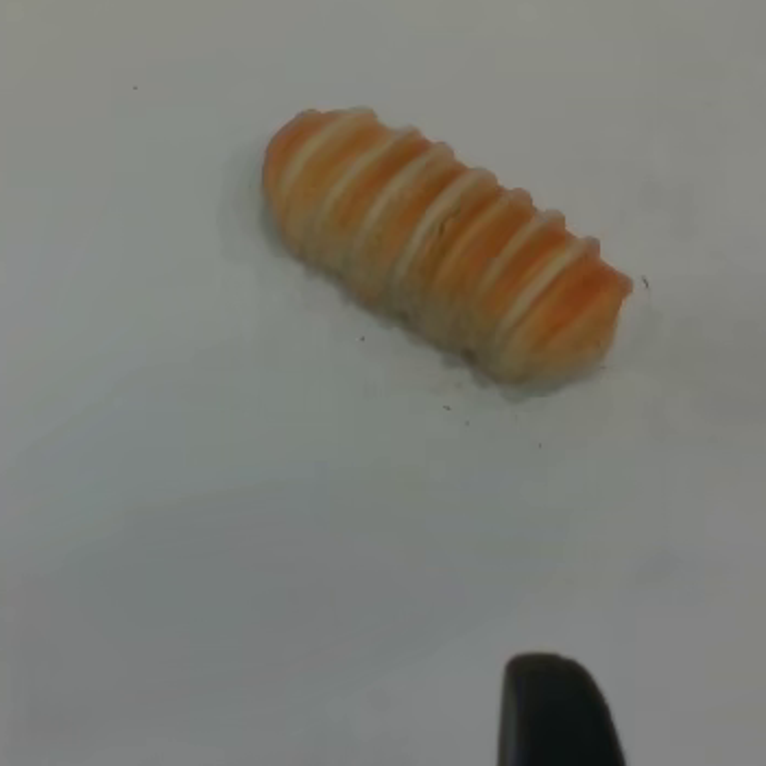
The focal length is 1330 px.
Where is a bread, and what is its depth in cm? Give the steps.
Position in the image: (448, 252)
Opposite edges: (269, 149), (609, 340)
Size in pixels = √((609 − 269)² + (340 − 149)²) = 390 px
Physical size ≈ 14.4 cm
Depth = focal length × physical size ÷ size in pixels = 1330 × 14.4 ÷ 390 = 49.1 cm
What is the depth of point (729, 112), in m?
0.536
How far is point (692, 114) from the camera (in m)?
0.537
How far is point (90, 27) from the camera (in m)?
0.571
